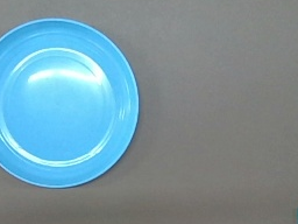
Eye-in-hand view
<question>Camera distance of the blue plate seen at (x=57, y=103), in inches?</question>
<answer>Around 21.7 in.</answer>
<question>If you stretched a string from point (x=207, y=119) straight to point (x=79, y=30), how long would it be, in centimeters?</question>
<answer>Around 18.9 cm.</answer>
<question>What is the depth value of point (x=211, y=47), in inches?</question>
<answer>Around 22.7 in.</answer>
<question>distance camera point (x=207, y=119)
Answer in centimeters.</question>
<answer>Around 57.6 cm.</answer>
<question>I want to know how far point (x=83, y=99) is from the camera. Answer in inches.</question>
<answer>Around 21.8 in.</answer>
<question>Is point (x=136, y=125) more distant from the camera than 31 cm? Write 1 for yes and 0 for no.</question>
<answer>1</answer>
